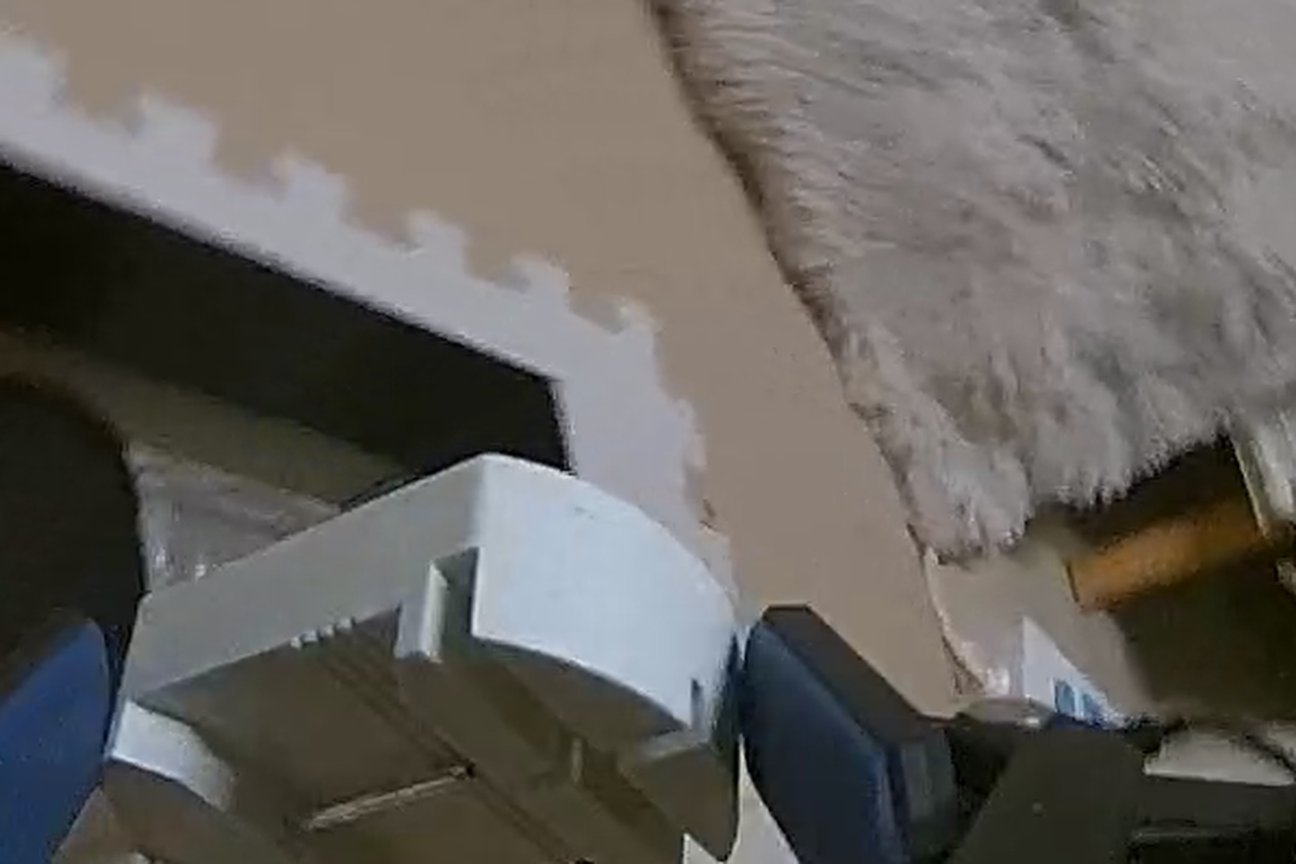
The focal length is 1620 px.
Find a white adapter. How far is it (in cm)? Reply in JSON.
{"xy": [452, 687], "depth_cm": 13.1}
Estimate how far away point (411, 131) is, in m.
0.491
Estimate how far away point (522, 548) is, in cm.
13.6
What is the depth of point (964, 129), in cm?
58.9
